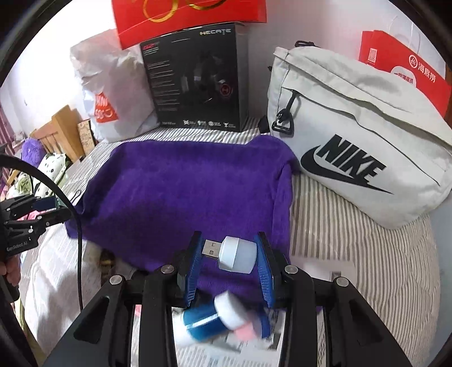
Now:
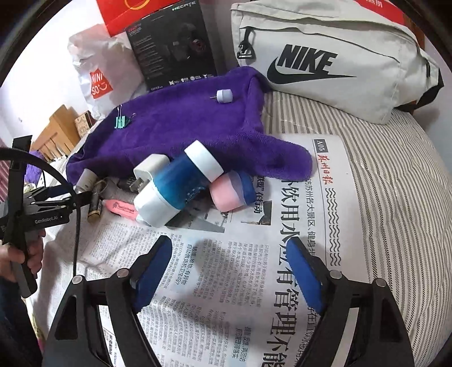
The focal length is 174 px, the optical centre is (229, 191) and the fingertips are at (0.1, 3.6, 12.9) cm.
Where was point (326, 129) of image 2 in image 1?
[345, 248]
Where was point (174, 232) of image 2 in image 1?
[198, 345]
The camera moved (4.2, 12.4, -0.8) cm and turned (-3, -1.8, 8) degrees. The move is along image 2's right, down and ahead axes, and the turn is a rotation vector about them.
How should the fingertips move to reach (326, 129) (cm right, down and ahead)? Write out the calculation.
In image 1: (345, 248)
Lens distortion: too large to triangulate
Estimated depth ≈ 19.1 cm
Right of the camera ≈ 12.5 cm
Down from the camera ≈ -8.1 cm
From the fingertips = (right, down, depth) - fingertips = (12.5, -8.1, 19.1) - (0.1, 3.6, 12.9) = (12.4, -11.7, 6.2) cm
Between the fingers? no
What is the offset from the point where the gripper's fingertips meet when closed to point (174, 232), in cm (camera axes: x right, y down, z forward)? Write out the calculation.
In image 1: (198, 345)
Lens distortion: too large to triangulate
Estimated depth ≈ 14.4 cm
Right of the camera ≈ -4.9 cm
Down from the camera ≈ 3.5 cm
From the fingertips = (right, down, depth) - fingertips = (-4.9, 3.5, 14.4) - (0.1, 3.6, 12.9) = (-5.0, -0.1, 1.5) cm
Between the fingers? maybe
